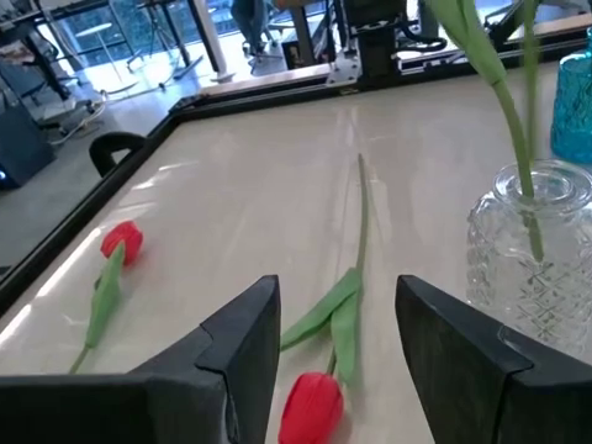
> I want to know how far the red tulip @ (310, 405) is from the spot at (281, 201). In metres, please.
0.252 metres
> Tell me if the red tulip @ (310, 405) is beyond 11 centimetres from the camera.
Yes
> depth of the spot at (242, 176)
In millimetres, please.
503 millimetres
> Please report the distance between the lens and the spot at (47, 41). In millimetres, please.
3694 millimetres
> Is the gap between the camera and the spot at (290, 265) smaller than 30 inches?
Yes
